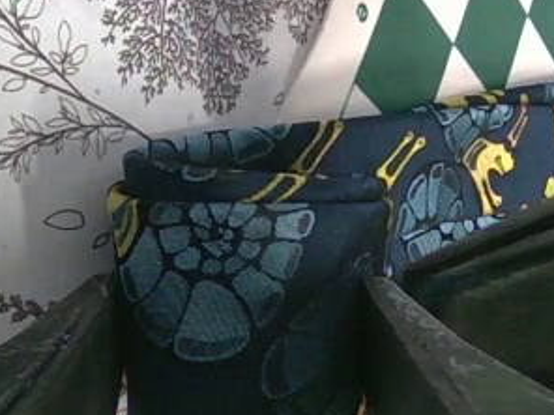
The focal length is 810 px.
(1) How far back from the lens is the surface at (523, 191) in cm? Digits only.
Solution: 25.8
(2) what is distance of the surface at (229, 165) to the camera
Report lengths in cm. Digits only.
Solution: 16.9
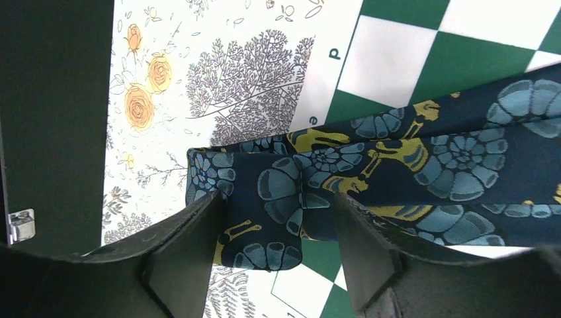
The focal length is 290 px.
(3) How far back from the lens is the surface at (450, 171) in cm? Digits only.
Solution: 12.3
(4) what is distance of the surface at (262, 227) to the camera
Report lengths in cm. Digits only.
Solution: 13.2
